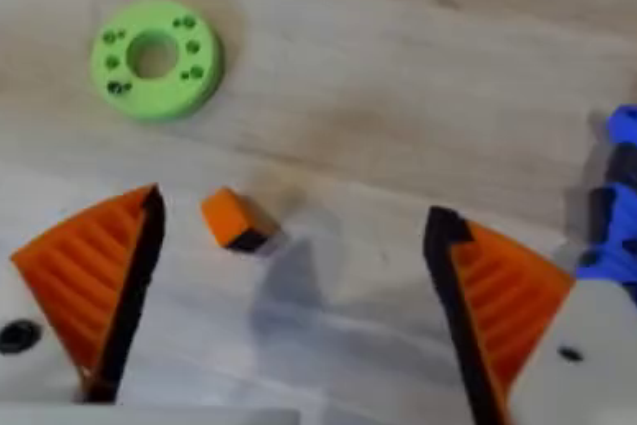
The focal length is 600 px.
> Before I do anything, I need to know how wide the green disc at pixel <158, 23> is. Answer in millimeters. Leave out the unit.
85
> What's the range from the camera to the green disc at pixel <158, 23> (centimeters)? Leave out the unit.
41.5
